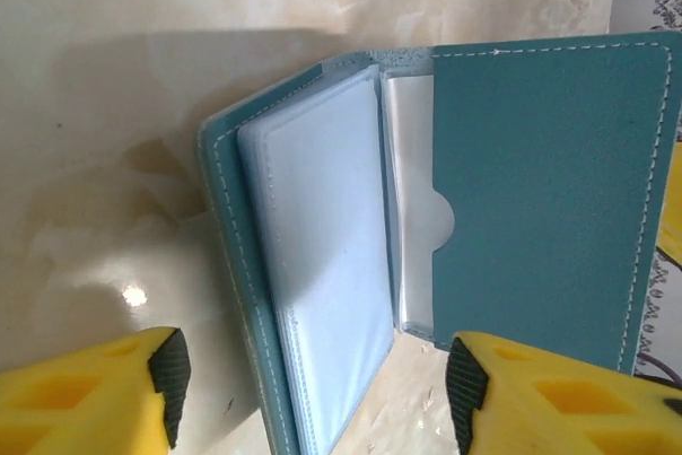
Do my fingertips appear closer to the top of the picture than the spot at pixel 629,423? Yes.
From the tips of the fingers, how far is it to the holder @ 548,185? I estimate 74 millimeters.
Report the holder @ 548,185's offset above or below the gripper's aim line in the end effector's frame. It's 21 millimeters up.
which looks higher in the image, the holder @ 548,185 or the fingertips The holder @ 548,185 is higher in the image.
